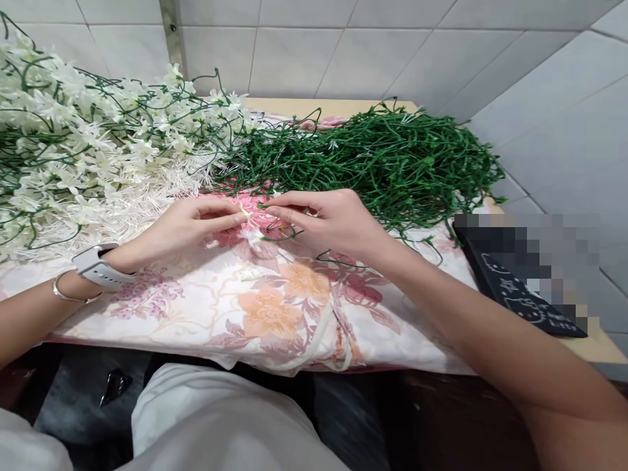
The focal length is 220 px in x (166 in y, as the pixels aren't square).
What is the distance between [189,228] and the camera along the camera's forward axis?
16.9cm

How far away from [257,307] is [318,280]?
79 mm

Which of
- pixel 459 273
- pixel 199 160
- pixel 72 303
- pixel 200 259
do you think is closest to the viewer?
pixel 72 303

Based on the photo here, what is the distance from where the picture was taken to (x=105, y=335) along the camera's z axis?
0.156 metres

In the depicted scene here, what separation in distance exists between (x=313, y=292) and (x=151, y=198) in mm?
245

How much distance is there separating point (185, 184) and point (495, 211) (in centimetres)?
44.1

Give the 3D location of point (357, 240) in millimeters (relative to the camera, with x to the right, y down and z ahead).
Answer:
(32, 6, 213)

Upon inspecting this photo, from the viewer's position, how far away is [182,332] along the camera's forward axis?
18.6 centimetres

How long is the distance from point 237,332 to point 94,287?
14.9 cm

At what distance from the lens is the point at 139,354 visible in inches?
16.32

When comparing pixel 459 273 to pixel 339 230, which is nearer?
pixel 339 230

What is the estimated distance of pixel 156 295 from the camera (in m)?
0.192

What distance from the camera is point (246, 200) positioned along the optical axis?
304 millimetres

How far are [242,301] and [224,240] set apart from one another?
0.311 ft

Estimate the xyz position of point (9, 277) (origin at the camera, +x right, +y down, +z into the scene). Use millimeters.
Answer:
(-328, 66, 135)

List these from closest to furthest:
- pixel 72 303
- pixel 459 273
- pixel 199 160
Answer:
pixel 72 303 → pixel 199 160 → pixel 459 273

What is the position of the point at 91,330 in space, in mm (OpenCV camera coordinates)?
(-208, 127, 152)

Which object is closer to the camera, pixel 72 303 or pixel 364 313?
pixel 72 303

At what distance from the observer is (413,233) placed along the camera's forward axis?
0.359 meters

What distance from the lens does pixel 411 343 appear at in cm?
27.9

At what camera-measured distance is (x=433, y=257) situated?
35.0cm

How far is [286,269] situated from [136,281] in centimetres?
17.3
